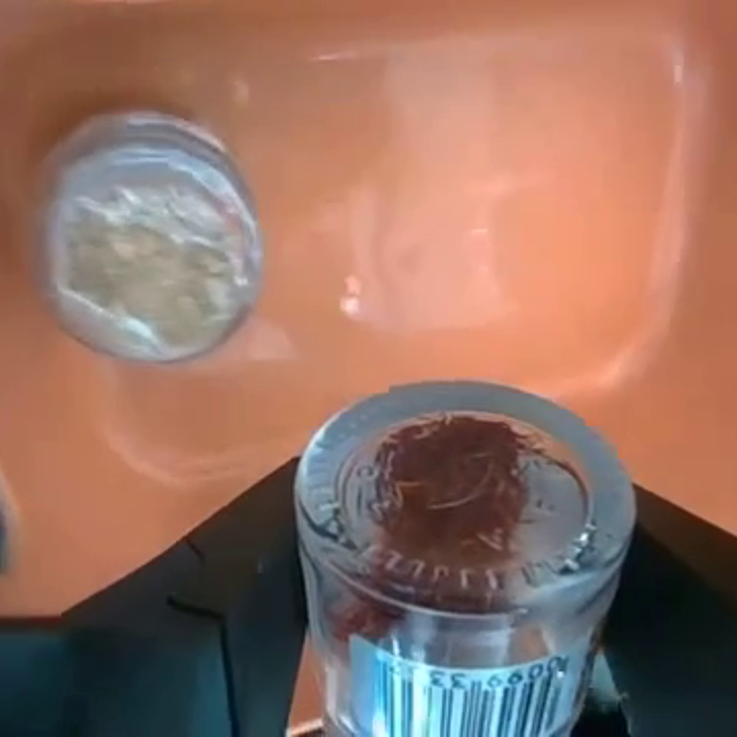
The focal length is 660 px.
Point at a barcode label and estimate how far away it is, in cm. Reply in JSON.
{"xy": [418, 699], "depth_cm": 7.8}
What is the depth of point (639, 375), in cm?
20.1
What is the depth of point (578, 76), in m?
0.169
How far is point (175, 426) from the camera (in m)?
0.177
